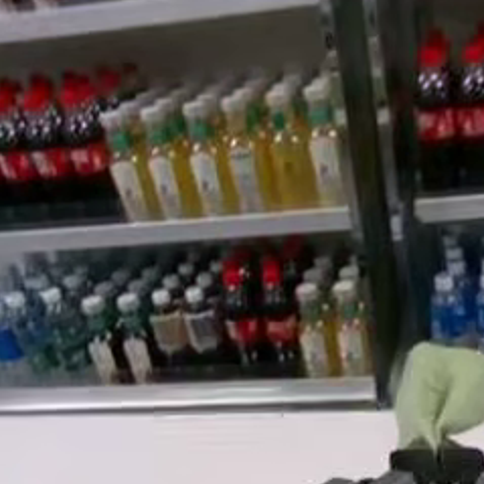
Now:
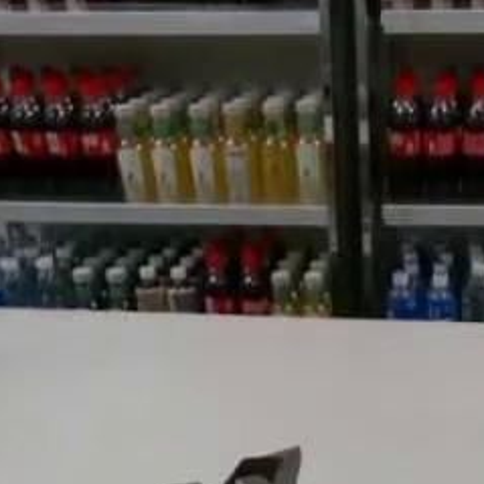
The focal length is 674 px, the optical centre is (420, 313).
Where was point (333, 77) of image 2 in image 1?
[340, 54]
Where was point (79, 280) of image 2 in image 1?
[90, 311]
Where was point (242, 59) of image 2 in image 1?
[245, 42]
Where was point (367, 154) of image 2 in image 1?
[390, 142]
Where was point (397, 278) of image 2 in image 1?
[440, 282]
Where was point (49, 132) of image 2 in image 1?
[35, 151]
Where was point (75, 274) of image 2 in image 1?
[86, 305]
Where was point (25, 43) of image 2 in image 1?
[9, 51]
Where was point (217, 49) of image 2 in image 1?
[217, 34]
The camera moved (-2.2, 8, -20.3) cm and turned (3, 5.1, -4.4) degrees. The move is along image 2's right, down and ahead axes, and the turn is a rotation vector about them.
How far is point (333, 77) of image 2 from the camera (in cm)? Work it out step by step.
Same point in image 1: (340, 54)
Lens distortion: small
Without the rotation = (340, 54) rotated by (-3, -5.1, 4.4) degrees = (299, 83)
Parallax in x = 299 - 333 = -34 px
Pixels from centre = 299 - 420 = -121 px
Depth = (focal length · move right - pixels from centre · move ahead) / parallax = (674 · (-2.2) - (-121) · (-20.3)) / (-34) = (-1482.8 - 2456.3) / (-34) = -3939.1 / (-34) = 115.9 cm
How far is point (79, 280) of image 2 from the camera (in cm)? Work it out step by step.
Same point in image 1: (90, 311)
Lens distortion: small
Without the rotation = (90, 311) rotated by (-3, -5.1, 4.4) degrees = (12, 318)
Parallax in x = 12 - 79 = -67 px
Pixels from centre = 12 - 420 = -408 px
Depth = (focal length · move right - pixels from centre · move ahead) / parallax = (674 · (-2.2) - (-408) · (-20.3)) / (-67) = (-1482.8 - 8282.4) / (-67) = -9765.2 / (-67) = 145.7 cm
